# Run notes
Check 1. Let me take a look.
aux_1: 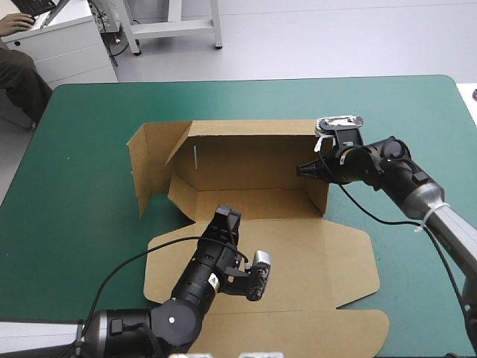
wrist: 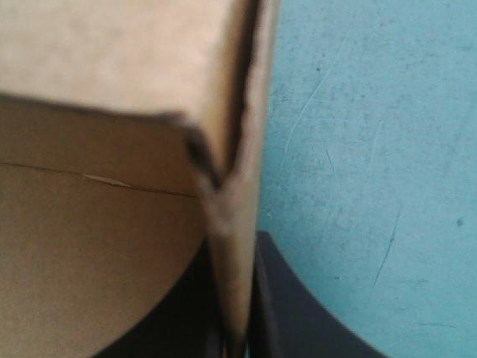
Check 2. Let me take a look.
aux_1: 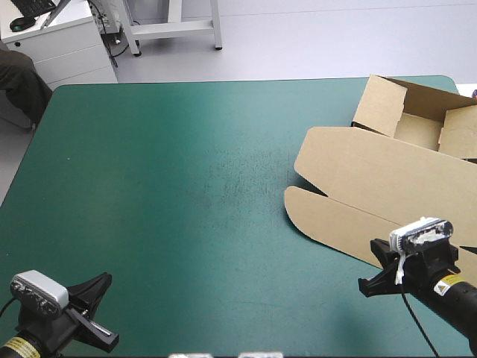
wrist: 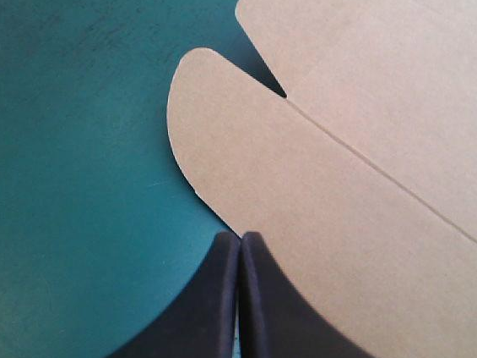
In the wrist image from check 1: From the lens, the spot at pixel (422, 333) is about 23 cm away.
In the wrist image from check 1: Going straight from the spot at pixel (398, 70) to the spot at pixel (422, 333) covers 15 cm.
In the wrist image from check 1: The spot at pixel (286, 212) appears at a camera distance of 24 cm.
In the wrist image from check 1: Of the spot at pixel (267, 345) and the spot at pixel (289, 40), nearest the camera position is the spot at pixel (267, 345).
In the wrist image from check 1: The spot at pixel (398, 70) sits 25 cm from the camera.
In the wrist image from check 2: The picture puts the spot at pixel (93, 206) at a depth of 31 cm.
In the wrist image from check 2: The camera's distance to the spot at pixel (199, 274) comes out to 9 cm.
